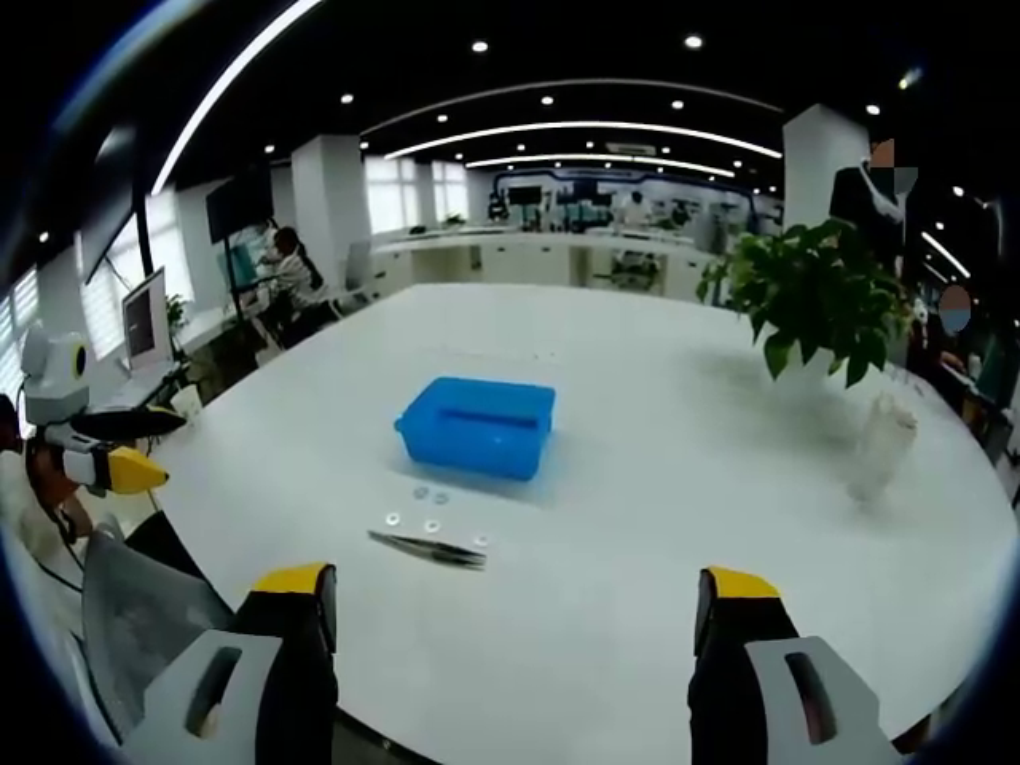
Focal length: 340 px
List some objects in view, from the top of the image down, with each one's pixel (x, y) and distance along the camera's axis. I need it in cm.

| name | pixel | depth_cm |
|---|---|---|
| computer monitor | [584, 188] | 437.7 |
| computer monitor | [520, 195] | 453.9 |
| gray chair | [356, 274] | 217.3 |
| blue plastic box | [486, 427] | 43.9 |
| metal tweezers | [445, 553] | 28.4 |

